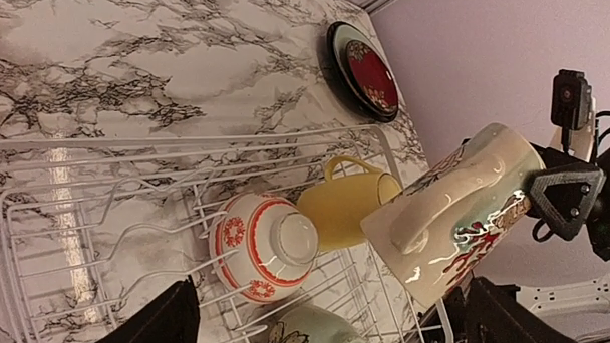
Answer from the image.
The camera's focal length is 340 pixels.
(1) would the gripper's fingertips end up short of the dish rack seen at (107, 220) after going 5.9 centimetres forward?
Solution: yes
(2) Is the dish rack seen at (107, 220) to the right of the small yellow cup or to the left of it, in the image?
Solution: left
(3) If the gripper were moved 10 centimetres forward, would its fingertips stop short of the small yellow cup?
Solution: yes
